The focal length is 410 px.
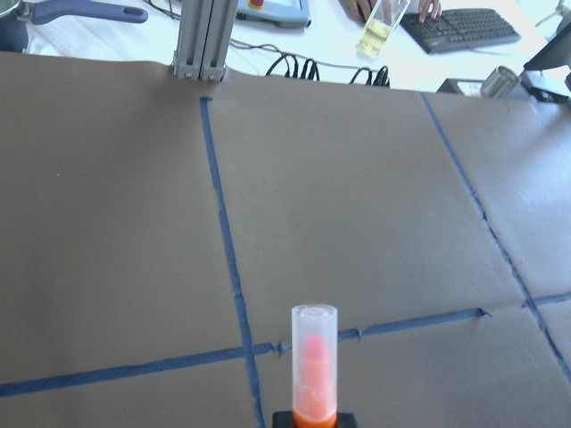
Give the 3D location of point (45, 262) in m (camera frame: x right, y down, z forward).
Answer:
(-0.214, 0.041, 0.370)

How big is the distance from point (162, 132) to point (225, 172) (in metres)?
0.099

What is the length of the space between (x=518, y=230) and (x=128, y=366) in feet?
1.840

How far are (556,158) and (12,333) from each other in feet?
2.961

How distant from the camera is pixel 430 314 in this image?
46.1 cm

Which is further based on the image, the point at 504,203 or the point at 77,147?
the point at 504,203

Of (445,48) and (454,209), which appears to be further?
(445,48)

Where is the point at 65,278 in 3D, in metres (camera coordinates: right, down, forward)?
(-0.194, 0.055, 0.366)

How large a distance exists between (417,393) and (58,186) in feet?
1.350

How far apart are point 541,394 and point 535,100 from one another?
2.275 feet

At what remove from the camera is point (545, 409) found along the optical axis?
42.0cm

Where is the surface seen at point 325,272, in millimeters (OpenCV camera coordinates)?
(43, 62, 457)

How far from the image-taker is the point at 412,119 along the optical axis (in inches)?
29.40

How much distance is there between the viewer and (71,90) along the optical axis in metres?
0.533

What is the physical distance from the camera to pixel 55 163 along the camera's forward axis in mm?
447

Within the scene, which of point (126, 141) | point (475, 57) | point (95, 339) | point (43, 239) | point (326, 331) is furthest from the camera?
point (475, 57)

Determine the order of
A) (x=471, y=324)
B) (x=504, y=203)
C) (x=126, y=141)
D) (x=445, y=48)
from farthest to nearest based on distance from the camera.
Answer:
(x=445, y=48)
(x=504, y=203)
(x=126, y=141)
(x=471, y=324)

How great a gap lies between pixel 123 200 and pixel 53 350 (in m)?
0.170

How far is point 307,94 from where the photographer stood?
2.291 feet

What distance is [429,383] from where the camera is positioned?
0.402 metres

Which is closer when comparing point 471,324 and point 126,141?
point 471,324

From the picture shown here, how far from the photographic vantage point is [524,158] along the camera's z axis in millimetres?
771

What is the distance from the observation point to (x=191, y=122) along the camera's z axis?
1.831 ft
